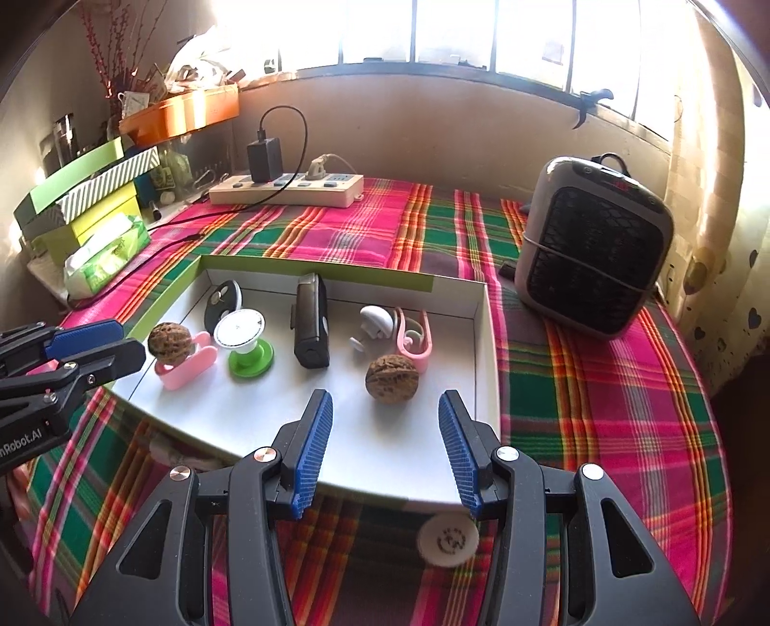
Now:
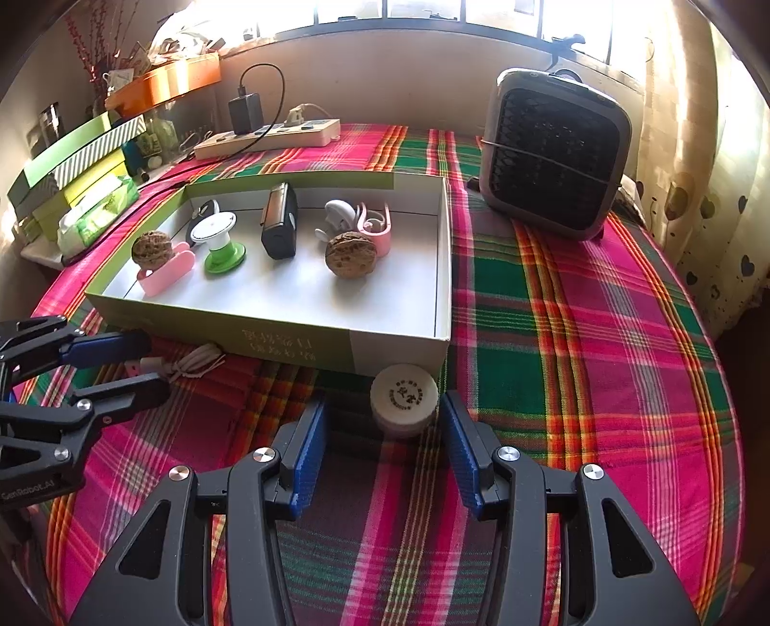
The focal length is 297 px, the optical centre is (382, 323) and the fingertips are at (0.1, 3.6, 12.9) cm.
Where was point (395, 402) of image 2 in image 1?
[442, 547]
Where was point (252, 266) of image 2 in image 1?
[283, 373]
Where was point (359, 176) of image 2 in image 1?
[396, 275]
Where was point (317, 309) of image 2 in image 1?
[358, 438]
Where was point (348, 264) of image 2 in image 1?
[391, 395]
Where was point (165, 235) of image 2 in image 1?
[184, 330]
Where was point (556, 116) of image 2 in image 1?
[603, 219]
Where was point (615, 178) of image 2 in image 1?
[651, 285]
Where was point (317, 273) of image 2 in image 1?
[354, 391]
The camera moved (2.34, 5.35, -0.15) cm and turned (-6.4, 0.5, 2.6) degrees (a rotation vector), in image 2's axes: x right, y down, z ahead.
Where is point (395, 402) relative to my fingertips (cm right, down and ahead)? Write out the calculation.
Same point in image 1: (442, 547)
Lens distortion: too large to triangulate
Estimated depth ≈ 11.0 cm
Right of the camera = (x − centre x) × depth / focal length = (395 − 382) × 11.0 / 297 = 0.5 cm
Down from the camera = (y − centre y) × depth / focal length = (402 − 323) × 11.0 / 297 = 2.9 cm
Offset = (right, down, depth) − fingertips = (0.5, 2.9, 11.0) − (0.1, 3.6, 12.9) = (0.4, -0.7, -1.9) cm
Between the fingers? maybe
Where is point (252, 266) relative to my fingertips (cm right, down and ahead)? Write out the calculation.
Same point in image 1: (283, 373)
Lens distortion: too large to triangulate
Estimated depth ≈ 18.6 cm
Right of the camera ≈ -8.8 cm
Down from the camera ≈ -3.9 cm
Offset = (right, down, depth) − fingertips = (-8.8, -3.9, 18.6) − (0.1, 3.6, 12.9) = (-8.9, -7.5, 5.7) cm
Between the fingers? no
